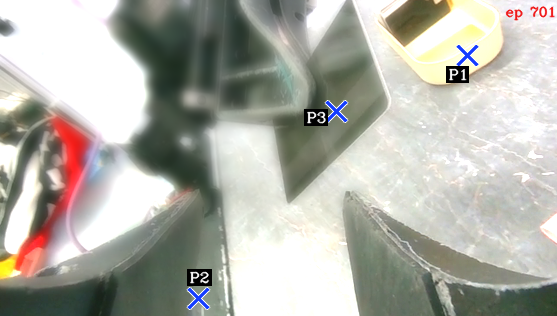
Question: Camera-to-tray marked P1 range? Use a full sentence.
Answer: From where the picture was taken, the tray marked P1 is about 42 cm away.

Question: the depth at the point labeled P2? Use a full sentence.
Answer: The point labeled P2 sits 48 cm from the camera.

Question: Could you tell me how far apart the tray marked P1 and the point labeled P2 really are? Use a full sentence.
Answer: The actual distance between the tray marked P1 and the point labeled P2 is close to 43 cm.

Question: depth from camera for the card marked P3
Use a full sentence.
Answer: From the look of it, the card marked P3 is 15 cm from the camera.

